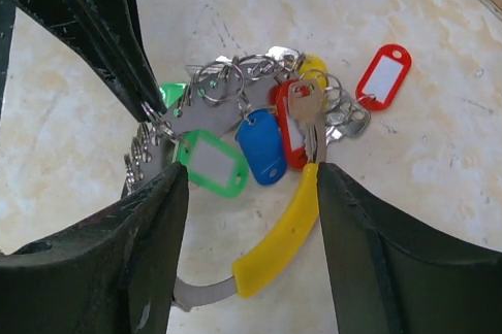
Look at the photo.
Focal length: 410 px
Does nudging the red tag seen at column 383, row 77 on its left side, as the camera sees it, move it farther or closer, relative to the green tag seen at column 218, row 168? farther
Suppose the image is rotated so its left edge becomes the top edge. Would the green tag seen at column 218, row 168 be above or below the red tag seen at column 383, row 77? above
